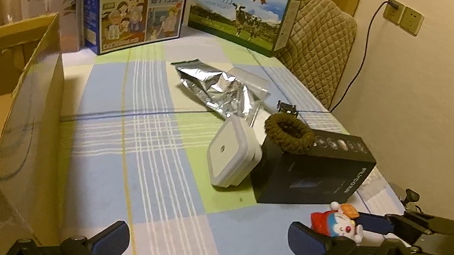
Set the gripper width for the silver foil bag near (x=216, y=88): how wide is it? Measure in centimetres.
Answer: about 6.1cm
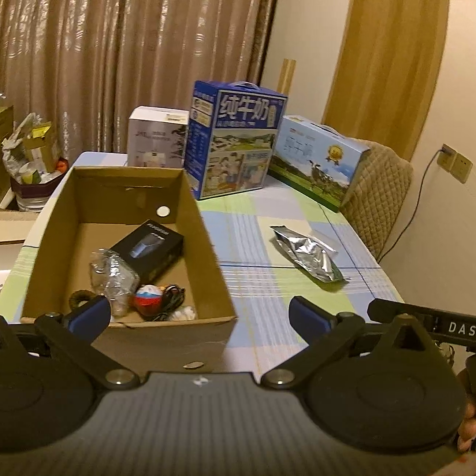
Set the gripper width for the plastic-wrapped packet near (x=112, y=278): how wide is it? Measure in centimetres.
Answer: about 9.0cm
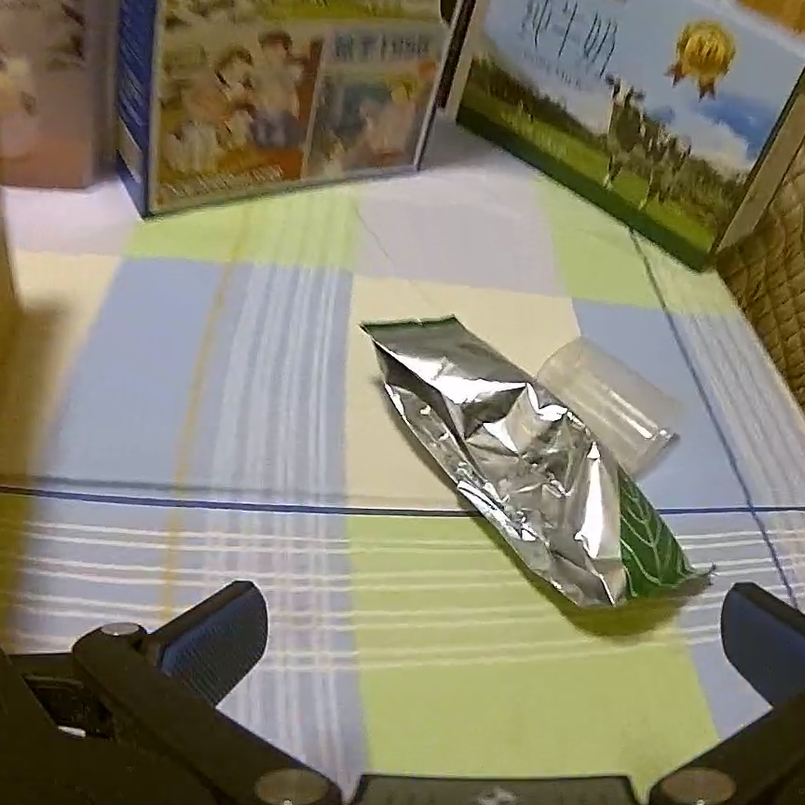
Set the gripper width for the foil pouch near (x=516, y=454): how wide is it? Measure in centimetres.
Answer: about 6.1cm
